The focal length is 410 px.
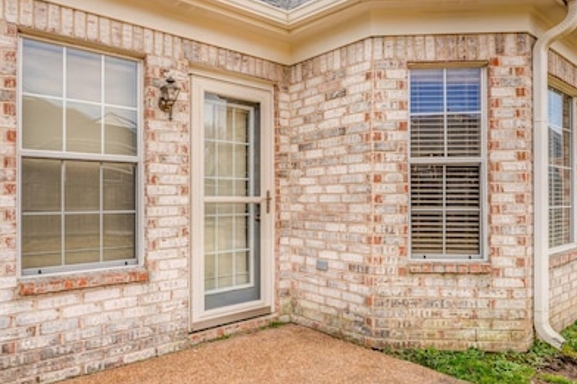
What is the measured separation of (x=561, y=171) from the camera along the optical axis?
4638mm

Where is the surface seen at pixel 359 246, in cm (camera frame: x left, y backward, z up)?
(-67, -382, -51)

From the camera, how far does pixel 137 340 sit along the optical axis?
3442mm

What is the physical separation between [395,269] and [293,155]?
164 centimetres

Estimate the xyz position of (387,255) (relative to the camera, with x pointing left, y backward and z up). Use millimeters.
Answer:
(-904, -3707, -575)

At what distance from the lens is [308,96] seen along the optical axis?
4.34 m

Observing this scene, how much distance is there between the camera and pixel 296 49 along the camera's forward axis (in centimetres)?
448

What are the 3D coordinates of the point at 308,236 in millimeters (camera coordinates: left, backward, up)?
(-210, -4311, -466)

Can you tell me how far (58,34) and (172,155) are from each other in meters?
1.26

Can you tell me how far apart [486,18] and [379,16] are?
959 mm

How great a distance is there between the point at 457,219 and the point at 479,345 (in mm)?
1115

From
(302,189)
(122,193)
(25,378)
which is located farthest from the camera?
(302,189)

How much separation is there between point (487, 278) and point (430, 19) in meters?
2.39

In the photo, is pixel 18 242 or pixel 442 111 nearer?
pixel 18 242

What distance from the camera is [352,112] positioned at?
3.90 m

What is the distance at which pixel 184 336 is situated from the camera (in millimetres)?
3707

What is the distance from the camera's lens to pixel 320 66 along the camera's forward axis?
13.9ft

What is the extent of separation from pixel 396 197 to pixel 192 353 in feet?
7.53

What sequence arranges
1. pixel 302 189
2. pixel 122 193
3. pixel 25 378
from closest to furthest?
pixel 25 378 → pixel 122 193 → pixel 302 189

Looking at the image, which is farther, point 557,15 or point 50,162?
point 557,15

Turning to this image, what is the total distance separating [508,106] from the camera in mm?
3652

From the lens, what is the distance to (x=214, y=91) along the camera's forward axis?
402cm

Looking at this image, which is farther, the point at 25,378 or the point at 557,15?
the point at 557,15
